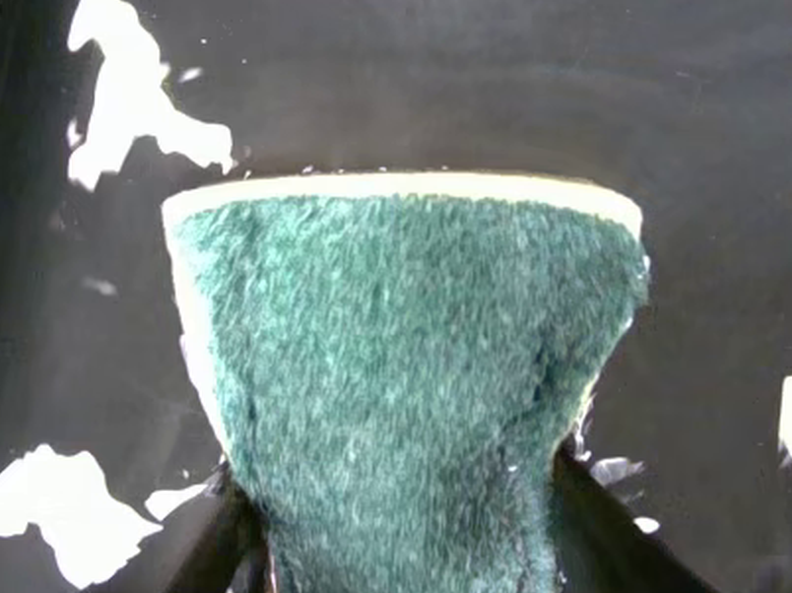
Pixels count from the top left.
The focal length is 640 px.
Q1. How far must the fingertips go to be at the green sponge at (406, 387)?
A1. 2.8 cm

